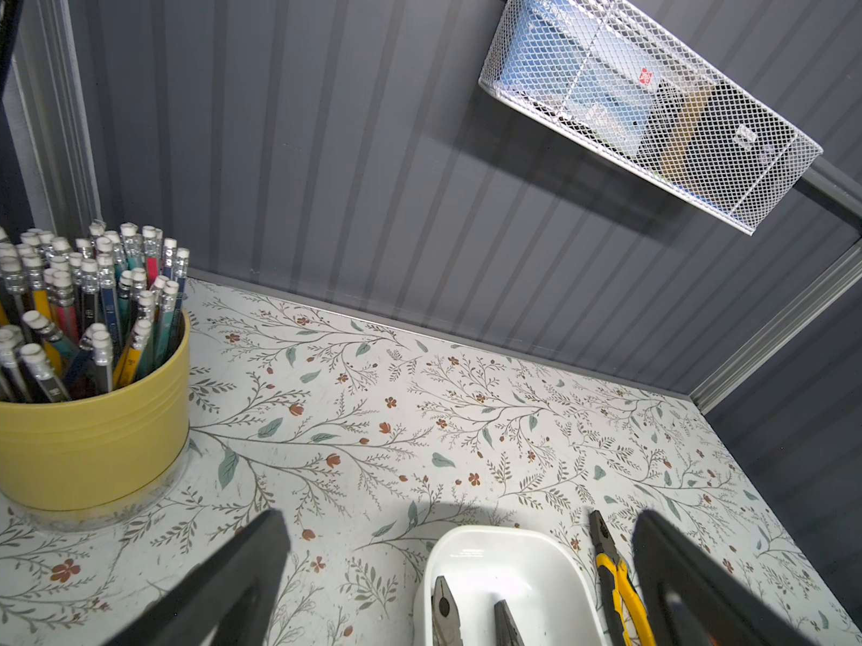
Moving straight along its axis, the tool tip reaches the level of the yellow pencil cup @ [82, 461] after 4.1 in.
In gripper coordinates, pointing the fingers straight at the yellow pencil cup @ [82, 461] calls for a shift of 9.2 in to the left and 3.4 in down.
